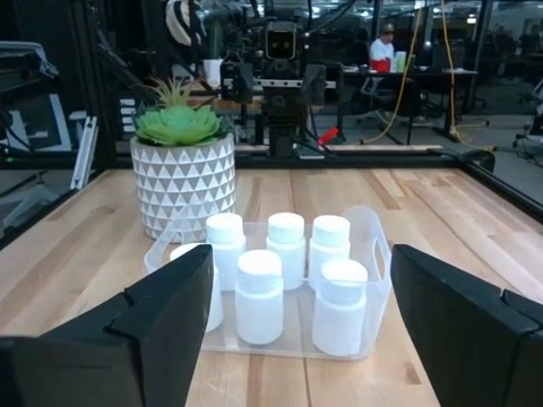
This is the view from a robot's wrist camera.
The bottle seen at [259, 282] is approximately three centimetres in width.
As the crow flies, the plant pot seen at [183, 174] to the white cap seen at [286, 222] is sixteen centimetres.
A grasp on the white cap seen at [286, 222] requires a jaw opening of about three centimetres.
